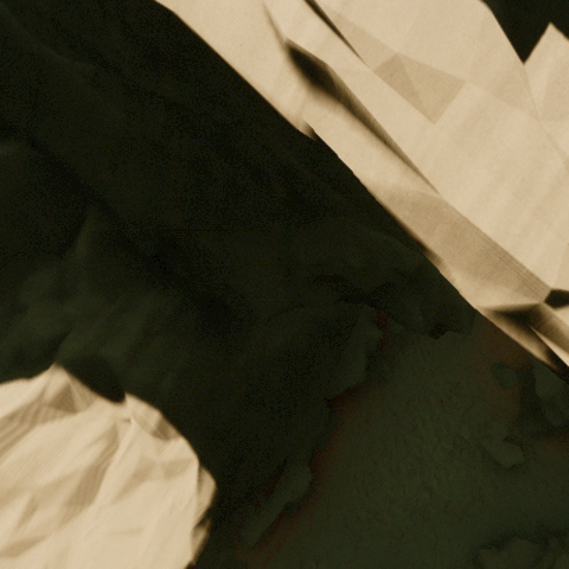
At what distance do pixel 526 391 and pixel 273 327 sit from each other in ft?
45.1

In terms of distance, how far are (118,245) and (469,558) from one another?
16.2 metres

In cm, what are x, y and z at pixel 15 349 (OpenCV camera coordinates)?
(-614, 157, 1052)

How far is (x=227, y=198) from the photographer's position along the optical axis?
10544 mm

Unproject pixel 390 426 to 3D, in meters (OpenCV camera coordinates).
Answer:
(4.57, 6.15, 18.33)

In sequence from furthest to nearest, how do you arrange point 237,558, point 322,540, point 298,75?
point 322,540 → point 237,558 → point 298,75

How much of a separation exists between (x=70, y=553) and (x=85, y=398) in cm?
350

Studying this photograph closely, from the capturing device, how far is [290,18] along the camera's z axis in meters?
5.70

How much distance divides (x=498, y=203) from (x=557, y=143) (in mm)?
912

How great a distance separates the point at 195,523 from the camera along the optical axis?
1095cm

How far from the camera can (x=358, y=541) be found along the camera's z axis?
50.8ft

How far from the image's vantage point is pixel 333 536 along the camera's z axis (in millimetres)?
15491

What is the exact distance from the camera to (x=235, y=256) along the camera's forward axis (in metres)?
10.6

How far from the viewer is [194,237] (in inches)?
428

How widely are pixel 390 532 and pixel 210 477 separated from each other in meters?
8.54

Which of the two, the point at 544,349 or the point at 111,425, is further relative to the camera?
the point at 111,425

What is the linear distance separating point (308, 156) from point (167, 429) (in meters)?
7.66

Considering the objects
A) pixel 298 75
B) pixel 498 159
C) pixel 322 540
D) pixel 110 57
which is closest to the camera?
pixel 498 159

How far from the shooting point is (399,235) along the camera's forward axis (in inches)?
287

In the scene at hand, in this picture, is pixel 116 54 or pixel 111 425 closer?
pixel 116 54

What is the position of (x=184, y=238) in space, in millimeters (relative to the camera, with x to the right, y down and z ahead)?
(-2358, -1027, 10975)

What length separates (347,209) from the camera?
8.62 metres

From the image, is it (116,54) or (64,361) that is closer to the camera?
(116,54)
